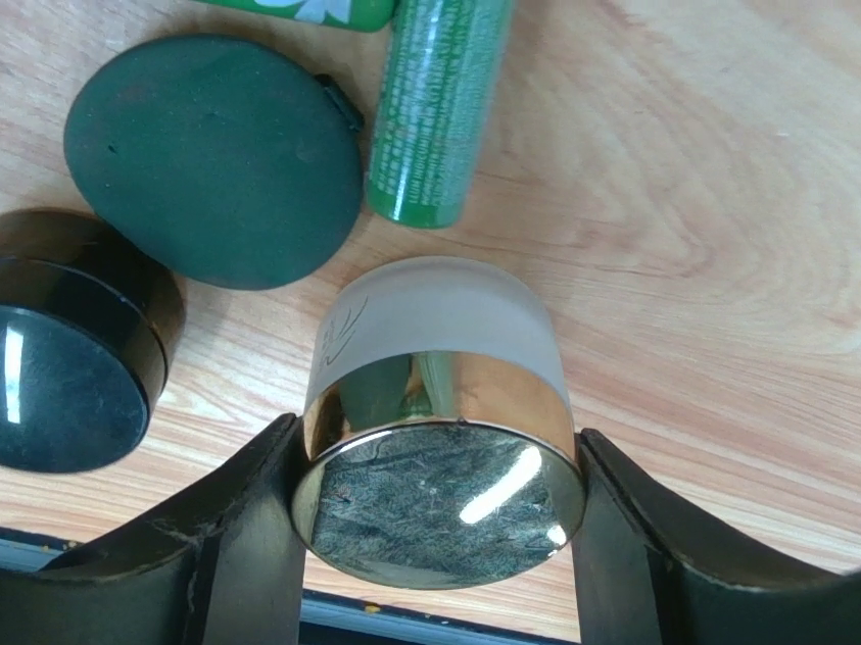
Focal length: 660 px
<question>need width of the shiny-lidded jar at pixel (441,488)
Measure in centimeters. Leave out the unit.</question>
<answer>5.1</answer>
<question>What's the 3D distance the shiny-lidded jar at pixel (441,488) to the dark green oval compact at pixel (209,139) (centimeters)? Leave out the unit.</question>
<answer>7.4</answer>
